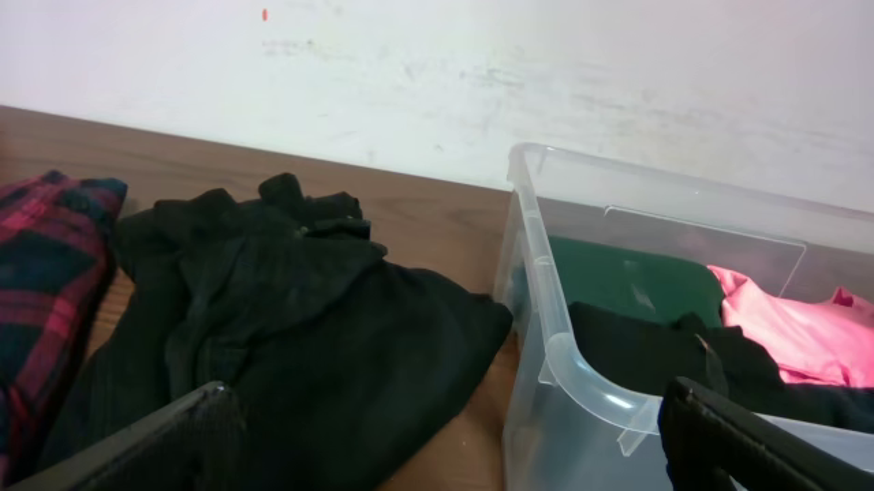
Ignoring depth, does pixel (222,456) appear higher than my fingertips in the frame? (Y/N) N
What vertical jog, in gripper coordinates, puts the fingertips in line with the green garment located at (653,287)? 10.4 cm down
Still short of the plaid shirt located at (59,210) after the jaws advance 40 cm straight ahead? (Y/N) N
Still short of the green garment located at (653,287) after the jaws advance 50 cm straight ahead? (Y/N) N
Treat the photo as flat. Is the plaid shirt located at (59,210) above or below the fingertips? above
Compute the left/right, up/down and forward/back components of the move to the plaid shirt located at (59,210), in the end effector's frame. 27.8 cm left, 4.5 cm down, 22.8 cm forward
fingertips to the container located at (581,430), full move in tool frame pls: 5.8 cm right, 7.2 cm down, 5.6 cm forward
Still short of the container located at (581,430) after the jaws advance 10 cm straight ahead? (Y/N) N
